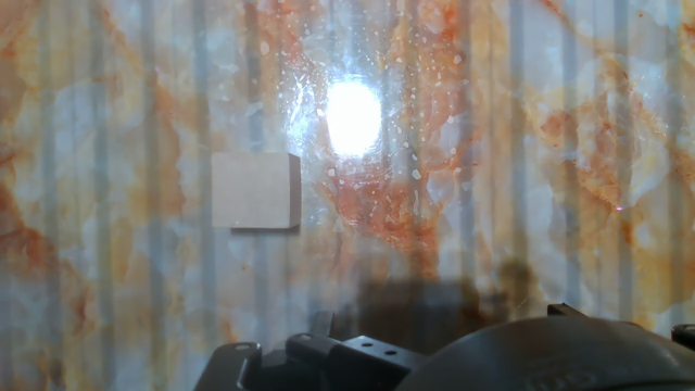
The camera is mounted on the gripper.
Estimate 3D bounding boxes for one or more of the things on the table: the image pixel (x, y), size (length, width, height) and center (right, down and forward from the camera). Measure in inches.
- white cube block: [250, 190], [2.5, 2.2, 2.4], [-2.7, -0.2, 15.7] in

